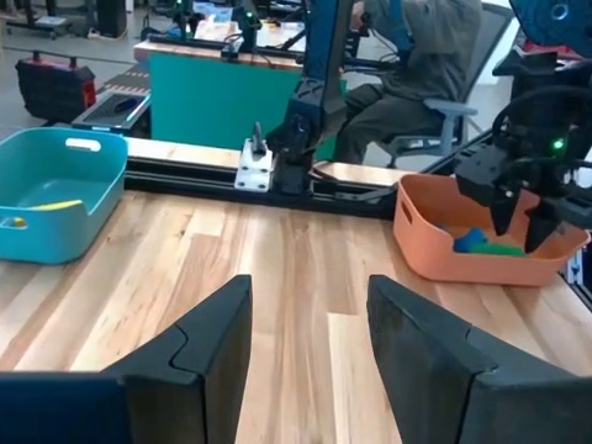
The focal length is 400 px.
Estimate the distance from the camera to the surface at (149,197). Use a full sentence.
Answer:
Judging by eye, the surface at (149,197) is 56.1 centimetres from the camera.
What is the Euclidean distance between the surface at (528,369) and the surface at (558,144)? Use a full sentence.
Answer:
distance from the surface at (528,369) to the surface at (558,144) is roughly 41.4 centimetres
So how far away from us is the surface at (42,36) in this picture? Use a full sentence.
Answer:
The surface at (42,36) is at a depth of 426.1 centimetres.
